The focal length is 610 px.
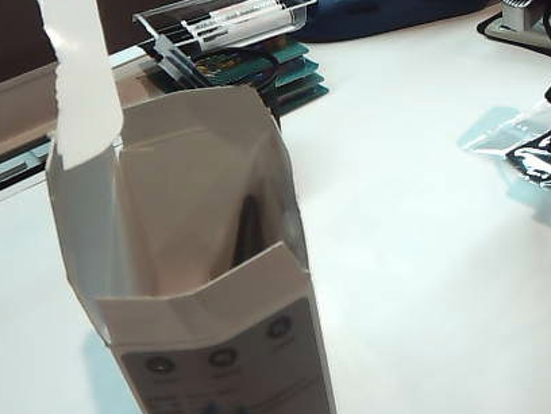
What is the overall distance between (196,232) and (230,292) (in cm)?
14.9

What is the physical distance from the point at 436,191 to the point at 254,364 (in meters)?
0.32

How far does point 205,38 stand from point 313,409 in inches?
17.65

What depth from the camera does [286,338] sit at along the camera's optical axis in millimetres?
236

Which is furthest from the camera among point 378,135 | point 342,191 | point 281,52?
point 281,52

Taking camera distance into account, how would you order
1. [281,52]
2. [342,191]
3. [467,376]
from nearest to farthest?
[467,376], [342,191], [281,52]

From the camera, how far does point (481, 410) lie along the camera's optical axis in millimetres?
362

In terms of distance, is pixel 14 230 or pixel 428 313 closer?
pixel 428 313

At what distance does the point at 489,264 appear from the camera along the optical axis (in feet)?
1.46

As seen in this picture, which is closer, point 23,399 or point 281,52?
point 23,399

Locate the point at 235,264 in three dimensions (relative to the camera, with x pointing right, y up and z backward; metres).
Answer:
(-0.023, -0.033, -0.356)

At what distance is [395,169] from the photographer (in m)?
0.54

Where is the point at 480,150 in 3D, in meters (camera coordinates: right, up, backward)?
(0.183, 0.050, -0.546)

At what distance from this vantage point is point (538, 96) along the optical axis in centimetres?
60.0

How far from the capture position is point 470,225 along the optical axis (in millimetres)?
478

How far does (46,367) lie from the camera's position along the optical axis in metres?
0.42

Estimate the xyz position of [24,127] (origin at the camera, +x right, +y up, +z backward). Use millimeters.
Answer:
(-270, 85, -664)

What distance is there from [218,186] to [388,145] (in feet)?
0.89

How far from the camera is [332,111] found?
62.4cm

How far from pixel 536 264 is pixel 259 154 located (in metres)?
0.24

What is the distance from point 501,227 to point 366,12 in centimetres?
35.9

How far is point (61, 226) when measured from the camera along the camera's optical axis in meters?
0.18

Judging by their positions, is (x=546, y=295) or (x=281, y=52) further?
(x=281, y=52)
